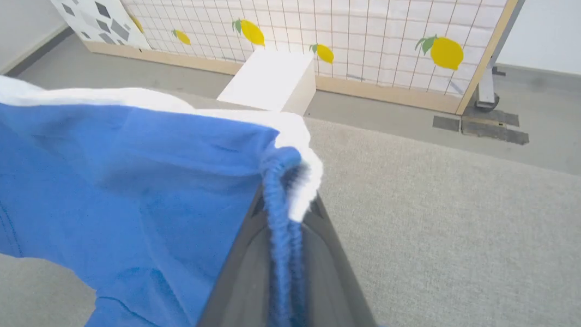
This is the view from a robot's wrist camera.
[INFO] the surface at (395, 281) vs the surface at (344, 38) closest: The surface at (395, 281)
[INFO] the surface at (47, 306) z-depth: 294 millimeters
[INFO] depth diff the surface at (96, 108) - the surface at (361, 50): -642 millimeters
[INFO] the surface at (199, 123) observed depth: 121 millimeters
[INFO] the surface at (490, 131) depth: 800 millimeters
